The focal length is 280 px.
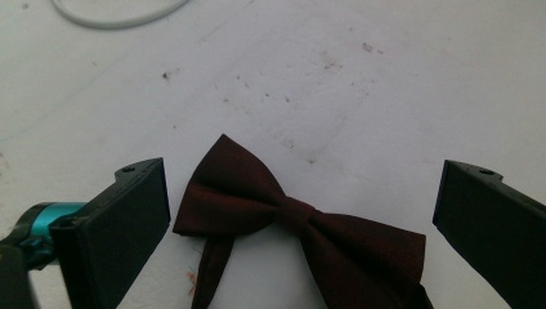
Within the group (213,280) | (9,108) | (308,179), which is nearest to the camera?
(213,280)

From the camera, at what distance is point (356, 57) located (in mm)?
199

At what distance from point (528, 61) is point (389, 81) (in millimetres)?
99

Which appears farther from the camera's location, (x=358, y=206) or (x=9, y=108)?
(x=9, y=108)

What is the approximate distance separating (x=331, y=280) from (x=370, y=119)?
10.1 centimetres

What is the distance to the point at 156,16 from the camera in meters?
0.22

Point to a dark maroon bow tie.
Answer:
(303, 223)

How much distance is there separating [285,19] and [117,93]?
135 millimetres

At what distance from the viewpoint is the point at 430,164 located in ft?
0.54

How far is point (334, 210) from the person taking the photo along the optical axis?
154mm

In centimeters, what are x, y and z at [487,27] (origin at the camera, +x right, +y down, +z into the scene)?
(15.9, -9.4, 20.6)

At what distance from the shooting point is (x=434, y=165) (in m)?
0.16

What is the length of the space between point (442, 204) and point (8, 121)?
256mm

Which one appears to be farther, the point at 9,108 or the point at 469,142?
the point at 9,108

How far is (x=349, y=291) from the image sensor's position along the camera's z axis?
122 mm

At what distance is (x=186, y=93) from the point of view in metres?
0.19

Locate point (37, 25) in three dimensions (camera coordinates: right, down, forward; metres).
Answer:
(-0.191, -0.105, 0.226)

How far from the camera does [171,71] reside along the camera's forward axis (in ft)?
0.66
